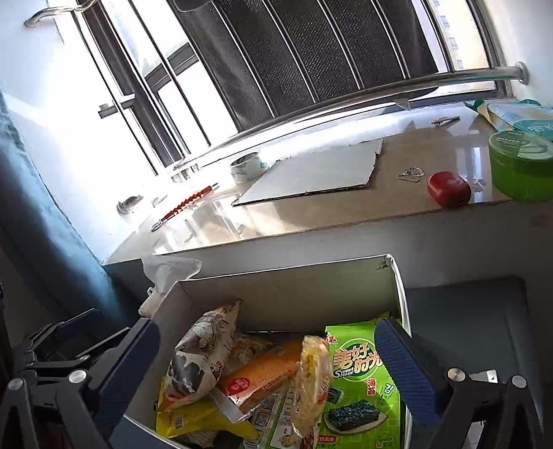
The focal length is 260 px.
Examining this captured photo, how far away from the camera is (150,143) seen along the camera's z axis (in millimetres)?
883

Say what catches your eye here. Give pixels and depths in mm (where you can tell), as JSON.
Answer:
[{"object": "white box", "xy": [398, 288]}, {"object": "shiny green plastic tub", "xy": [522, 166]}, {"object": "green seaweed packet", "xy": [358, 393], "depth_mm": 182}]

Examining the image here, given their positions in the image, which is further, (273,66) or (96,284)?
(273,66)

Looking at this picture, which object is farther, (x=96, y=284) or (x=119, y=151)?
(x=119, y=151)

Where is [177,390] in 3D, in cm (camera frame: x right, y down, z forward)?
(-9.5, 15.9, 20.0)

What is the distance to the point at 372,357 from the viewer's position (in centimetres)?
20.2

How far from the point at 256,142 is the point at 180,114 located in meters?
0.314

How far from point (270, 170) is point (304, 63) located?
312 millimetres

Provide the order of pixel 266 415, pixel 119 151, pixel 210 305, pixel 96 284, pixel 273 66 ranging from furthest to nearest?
pixel 119 151, pixel 273 66, pixel 96 284, pixel 210 305, pixel 266 415

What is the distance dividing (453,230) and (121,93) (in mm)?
1071

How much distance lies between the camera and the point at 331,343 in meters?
0.233

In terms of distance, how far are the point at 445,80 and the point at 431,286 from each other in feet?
1.706

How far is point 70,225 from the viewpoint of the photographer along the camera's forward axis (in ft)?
1.669

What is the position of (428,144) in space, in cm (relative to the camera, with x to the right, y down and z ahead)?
(27.2, -14.8, 39.4)

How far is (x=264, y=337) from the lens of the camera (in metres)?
0.332

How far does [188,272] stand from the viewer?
0.396 m

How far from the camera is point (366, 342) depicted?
0.218 m

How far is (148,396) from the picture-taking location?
0.235m
